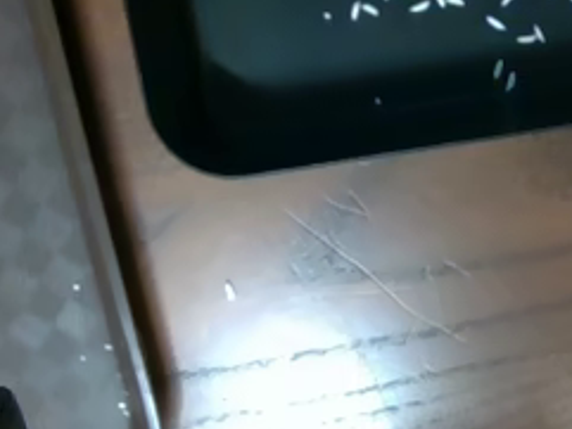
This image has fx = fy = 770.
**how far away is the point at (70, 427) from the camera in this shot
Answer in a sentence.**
Measured from the camera, the point at (70, 427) is 12.0 in away.

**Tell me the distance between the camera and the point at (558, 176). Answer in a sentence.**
Seen from the camera, the point at (558, 176) lies at a depth of 10.4 in.

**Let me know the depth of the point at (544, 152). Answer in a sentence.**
The depth of the point at (544, 152) is 10.4 in.

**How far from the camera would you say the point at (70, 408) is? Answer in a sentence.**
The distance between the lens and the point at (70, 408) is 11.9 in.

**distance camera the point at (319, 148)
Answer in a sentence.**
By my estimate, the point at (319, 148) is 10.2 in from the camera.

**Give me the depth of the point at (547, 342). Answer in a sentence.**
From the viewpoint of this photo, the point at (547, 342) is 11.0 in away.

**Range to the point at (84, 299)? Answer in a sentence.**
The range from the camera to the point at (84, 299) is 11.5 in.

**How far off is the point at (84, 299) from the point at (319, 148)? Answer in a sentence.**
The Euclidean distance from the point at (319, 148) to the point at (84, 299) measures 4.1 in.

